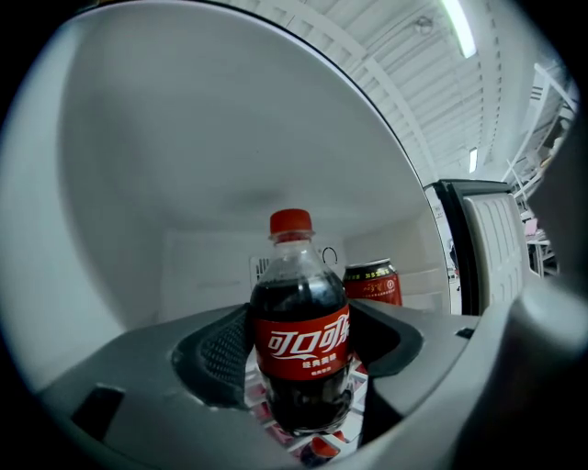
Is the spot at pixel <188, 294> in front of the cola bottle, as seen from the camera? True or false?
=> false
